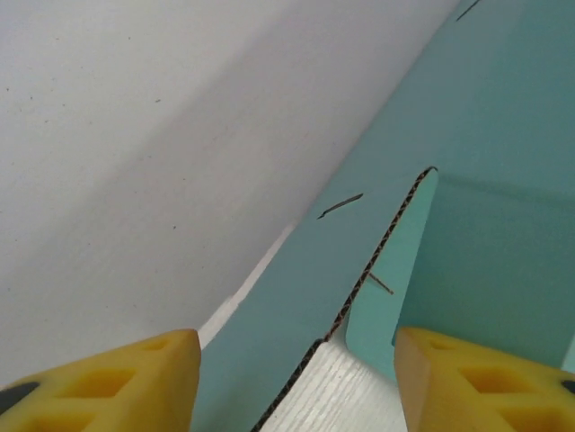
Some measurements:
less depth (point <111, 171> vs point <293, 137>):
Point <111, 171>.
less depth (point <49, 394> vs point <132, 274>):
Point <49, 394>.
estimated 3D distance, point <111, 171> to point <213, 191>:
5 centimeters.
